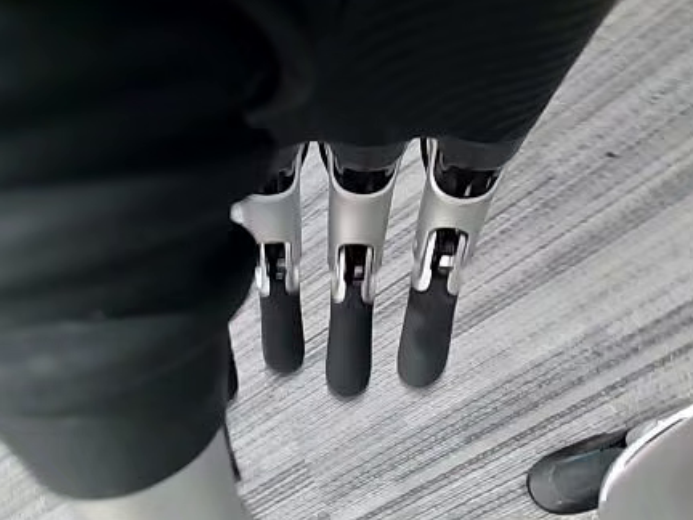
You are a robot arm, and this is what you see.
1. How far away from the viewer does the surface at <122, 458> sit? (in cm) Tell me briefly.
The camera sees the surface at <122, 458> at a depth of 5.7cm.
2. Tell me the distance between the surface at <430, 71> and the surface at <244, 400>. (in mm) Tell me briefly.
Measured in 3D, the distance from the surface at <430, 71> to the surface at <244, 400> is 681mm.
